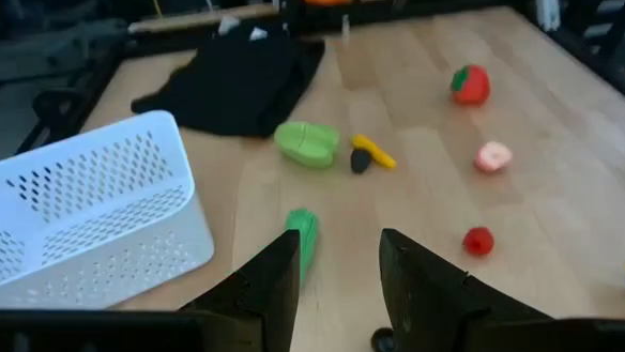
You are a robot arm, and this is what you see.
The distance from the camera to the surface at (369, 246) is 30.8 centimeters.
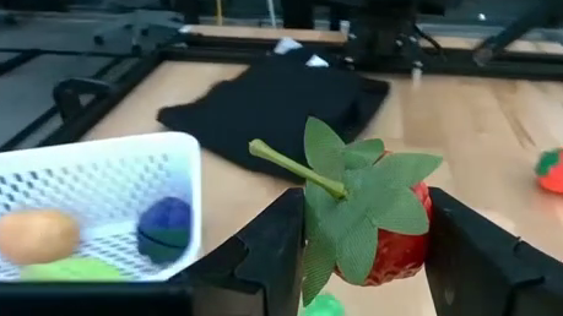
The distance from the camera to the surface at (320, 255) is 8.8 centimeters.
